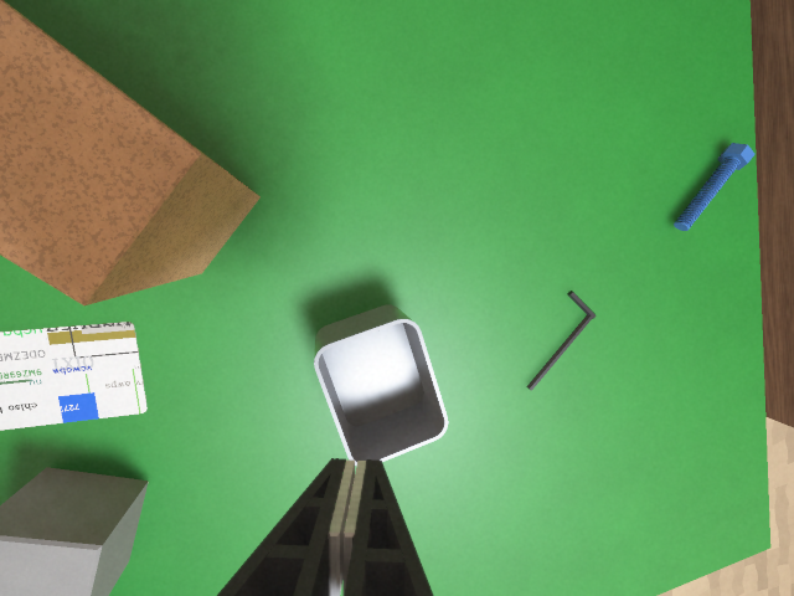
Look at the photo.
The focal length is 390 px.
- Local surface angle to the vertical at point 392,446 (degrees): 1°
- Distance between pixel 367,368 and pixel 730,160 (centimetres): 28cm
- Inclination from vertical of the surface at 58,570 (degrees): 90°
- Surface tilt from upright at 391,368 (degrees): 90°
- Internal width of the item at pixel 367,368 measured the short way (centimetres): 5cm
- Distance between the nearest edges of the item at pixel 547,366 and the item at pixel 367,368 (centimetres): 7cm
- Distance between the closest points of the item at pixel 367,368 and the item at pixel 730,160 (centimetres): 20cm
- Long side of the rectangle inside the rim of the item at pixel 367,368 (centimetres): 7cm
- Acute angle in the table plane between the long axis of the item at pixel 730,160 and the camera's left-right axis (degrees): 51°
